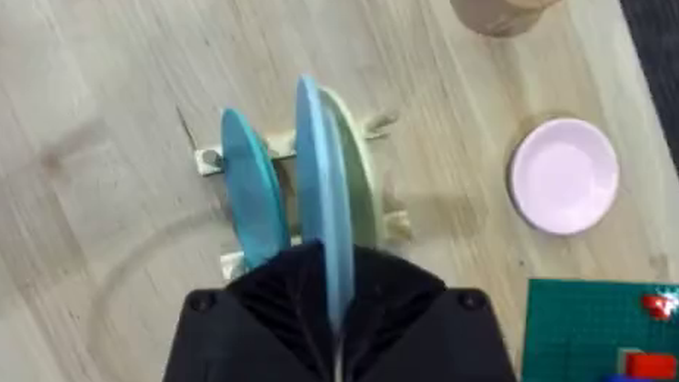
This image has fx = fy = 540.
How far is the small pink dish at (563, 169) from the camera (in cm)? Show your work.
Physical span ≈ 7.9 cm
Edges: (564, 119), (564, 234)
Span in pixels = 234 - 119 = 115 px
Distance from the camera = focal length · physical span / span in pixels = 540 · 7.9 / 115 = 37.1 cm
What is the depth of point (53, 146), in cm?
33.4
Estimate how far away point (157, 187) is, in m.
0.346
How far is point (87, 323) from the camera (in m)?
0.345
